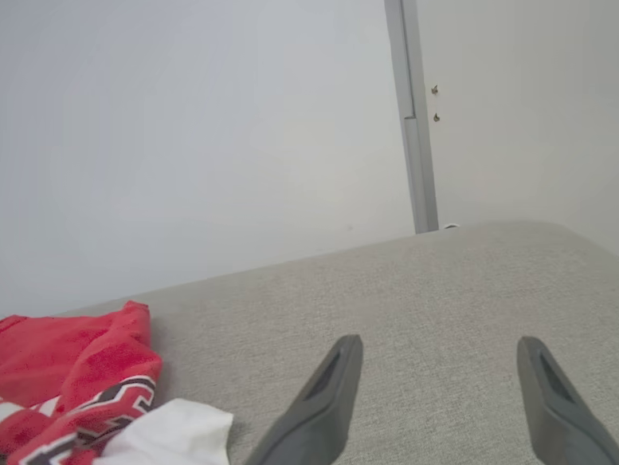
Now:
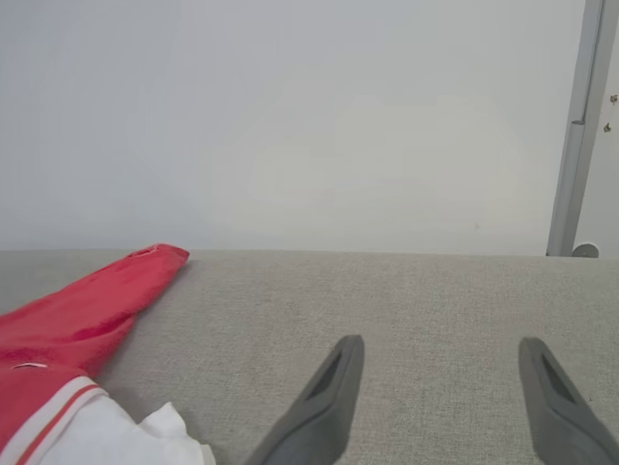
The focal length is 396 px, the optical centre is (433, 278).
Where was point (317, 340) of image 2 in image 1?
[200, 356]
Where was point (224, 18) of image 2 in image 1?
[11, 66]
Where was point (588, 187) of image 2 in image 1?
[436, 174]
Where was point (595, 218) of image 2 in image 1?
[450, 196]
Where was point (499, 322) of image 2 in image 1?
[382, 290]
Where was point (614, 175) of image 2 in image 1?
[454, 159]
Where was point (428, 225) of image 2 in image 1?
[296, 240]
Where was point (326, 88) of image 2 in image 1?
[148, 121]
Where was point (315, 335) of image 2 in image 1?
[196, 353]
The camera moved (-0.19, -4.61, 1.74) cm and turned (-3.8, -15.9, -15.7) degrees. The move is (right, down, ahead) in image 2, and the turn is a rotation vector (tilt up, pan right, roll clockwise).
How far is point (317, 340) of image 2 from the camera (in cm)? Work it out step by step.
Match in image 1: (200, 356)
Lens distortion: small
Without the rotation = (200, 356) rotated by (3.8, 15.9, 15.7) degrees = (323, 278)
Disparity in y = 278 - 340 = -62 px
Pixels from centre = 278 - 278 = 0 px
Depth = (focal length · move down - pixels from centre · move ahead) / disparity = (396 · (-4.61) - 0 · 1.74) / (-62) = (-1825.56 - 0) / (-62) = -1825.56 / (-62) = 29.4 cm
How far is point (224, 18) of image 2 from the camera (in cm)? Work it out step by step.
Match in image 1: (11, 66)
Lens distortion: too large to triangulate
Depth by eye ≈ 44.6 cm
